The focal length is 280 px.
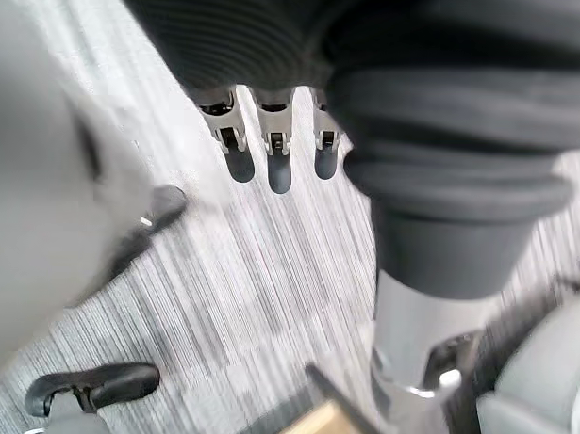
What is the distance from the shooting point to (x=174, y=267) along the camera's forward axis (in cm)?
56.2

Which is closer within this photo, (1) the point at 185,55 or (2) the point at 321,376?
(1) the point at 185,55

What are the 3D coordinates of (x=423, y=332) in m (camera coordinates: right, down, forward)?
(0.029, 0.026, 0.061)

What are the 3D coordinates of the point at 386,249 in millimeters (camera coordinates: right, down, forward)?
(22, 7, 64)

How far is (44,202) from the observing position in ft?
0.466

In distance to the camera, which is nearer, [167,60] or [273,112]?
[167,60]

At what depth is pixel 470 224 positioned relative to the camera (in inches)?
1.99

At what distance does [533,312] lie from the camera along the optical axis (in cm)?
92.4

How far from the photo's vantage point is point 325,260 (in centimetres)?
65.4

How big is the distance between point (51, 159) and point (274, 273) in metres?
0.506

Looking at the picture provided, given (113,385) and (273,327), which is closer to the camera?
(113,385)

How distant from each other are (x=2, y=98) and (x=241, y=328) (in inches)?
21.93

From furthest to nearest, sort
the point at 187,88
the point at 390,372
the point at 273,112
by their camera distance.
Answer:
the point at 273,112, the point at 187,88, the point at 390,372

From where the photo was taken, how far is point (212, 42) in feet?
0.230

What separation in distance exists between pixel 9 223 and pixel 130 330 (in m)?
0.503

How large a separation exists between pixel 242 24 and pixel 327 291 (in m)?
0.638

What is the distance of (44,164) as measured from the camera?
0.460 feet

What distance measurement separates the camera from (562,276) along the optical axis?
1008 mm

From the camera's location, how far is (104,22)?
523 millimetres

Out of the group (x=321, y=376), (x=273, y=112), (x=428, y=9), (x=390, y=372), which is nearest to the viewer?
(x=428, y=9)

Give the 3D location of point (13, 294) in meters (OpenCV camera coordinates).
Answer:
(-0.130, 0.037, 0.136)

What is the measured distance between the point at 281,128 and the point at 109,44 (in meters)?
0.566

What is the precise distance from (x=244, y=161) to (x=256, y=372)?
577 mm
